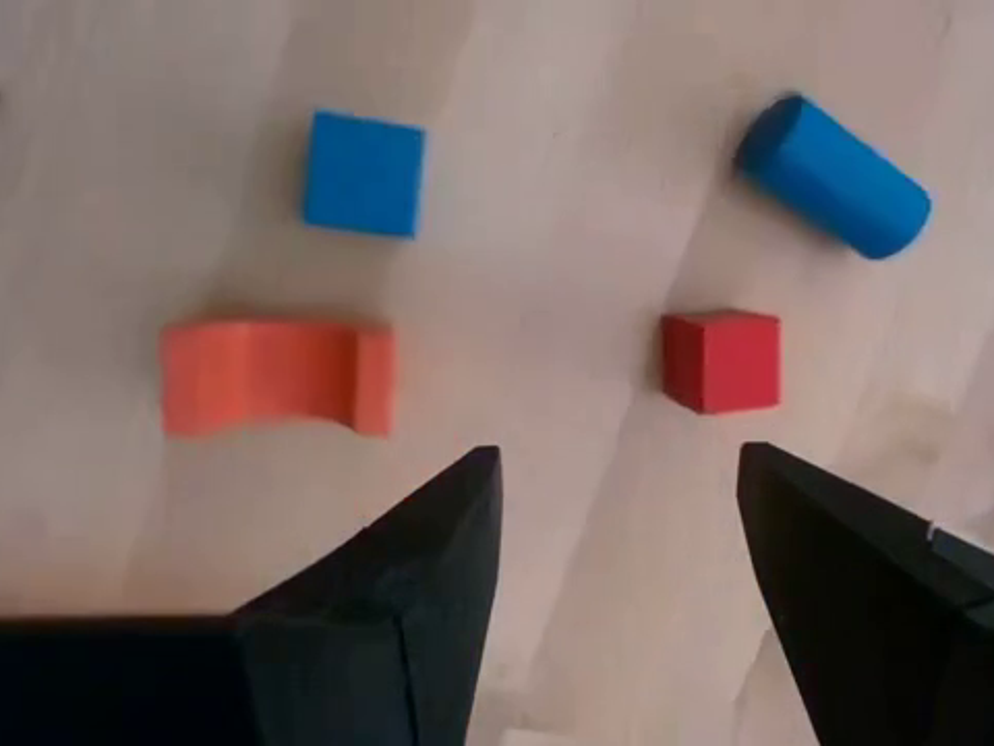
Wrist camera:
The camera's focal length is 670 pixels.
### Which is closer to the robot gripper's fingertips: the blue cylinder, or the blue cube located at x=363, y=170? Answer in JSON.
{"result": "blue cube"}

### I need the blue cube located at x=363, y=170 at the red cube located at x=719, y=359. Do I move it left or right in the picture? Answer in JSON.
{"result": "right"}

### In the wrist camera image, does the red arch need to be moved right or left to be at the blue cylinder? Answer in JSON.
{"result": "right"}

